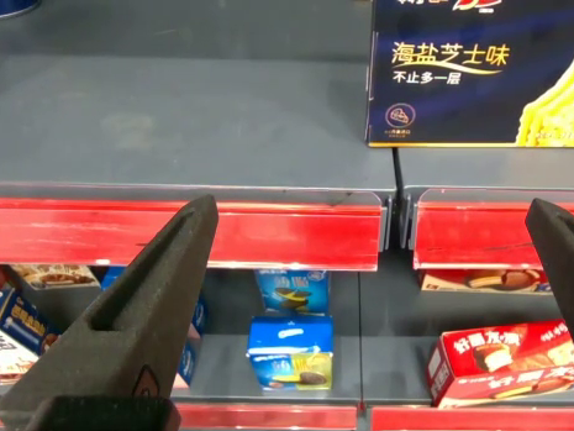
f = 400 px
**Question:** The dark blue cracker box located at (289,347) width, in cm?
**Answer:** 9.3 cm or so.

